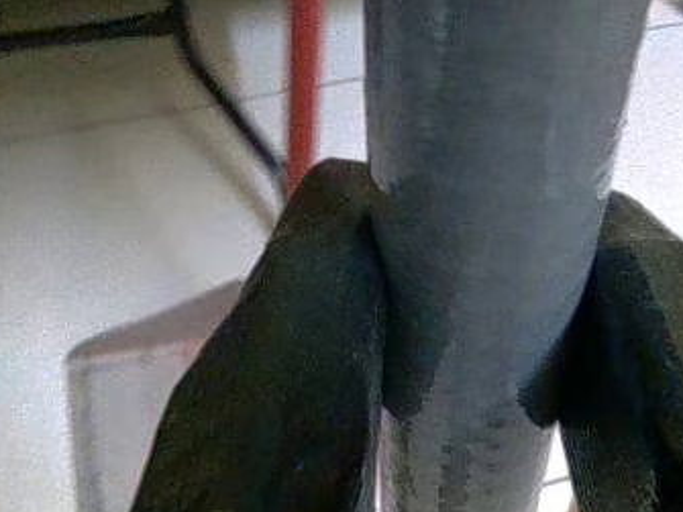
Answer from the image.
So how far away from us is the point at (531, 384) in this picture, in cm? 7.9 centimetres
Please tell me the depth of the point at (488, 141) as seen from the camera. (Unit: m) 0.060 metres
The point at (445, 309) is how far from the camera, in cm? 7.2 centimetres
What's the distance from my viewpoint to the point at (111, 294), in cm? 91.7 centimetres
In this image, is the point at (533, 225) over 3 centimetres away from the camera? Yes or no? yes
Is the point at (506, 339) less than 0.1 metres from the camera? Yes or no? yes
